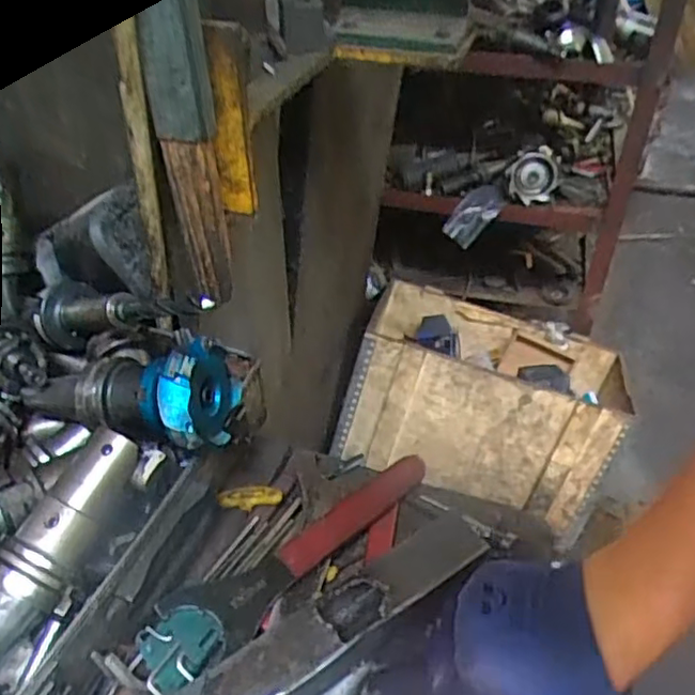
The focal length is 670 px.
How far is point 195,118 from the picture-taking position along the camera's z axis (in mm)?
452

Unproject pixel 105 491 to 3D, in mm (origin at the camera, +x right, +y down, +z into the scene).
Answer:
(-161, 96, 446)

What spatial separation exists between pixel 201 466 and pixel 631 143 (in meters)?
0.923

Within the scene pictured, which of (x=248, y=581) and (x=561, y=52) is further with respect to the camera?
(x=561, y=52)

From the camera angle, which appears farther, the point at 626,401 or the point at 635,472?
the point at 635,472

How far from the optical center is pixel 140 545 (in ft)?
1.500

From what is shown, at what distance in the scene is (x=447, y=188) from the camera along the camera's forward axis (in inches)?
52.02

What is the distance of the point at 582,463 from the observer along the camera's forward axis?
4.032 feet

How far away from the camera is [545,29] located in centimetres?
108.0

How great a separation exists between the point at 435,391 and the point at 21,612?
2.950 feet

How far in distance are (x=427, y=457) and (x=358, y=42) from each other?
2.768 feet

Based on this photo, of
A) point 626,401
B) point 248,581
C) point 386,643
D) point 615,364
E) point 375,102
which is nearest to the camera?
point 386,643

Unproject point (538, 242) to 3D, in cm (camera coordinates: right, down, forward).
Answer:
(45.1, -24.9, 158.3)

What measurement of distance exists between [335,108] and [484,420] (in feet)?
2.056

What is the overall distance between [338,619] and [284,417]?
26.34 inches

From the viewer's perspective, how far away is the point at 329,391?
120.2 centimetres

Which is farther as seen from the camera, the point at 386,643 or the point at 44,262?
the point at 44,262

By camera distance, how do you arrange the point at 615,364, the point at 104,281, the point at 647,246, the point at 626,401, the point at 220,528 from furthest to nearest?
the point at 647,246 → the point at 615,364 → the point at 626,401 → the point at 104,281 → the point at 220,528

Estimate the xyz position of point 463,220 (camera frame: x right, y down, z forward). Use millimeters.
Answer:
(225, -246, 1302)

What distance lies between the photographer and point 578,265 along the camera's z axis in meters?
1.643

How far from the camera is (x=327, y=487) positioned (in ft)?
1.860

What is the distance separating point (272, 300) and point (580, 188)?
755mm

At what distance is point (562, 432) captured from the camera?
1.213m
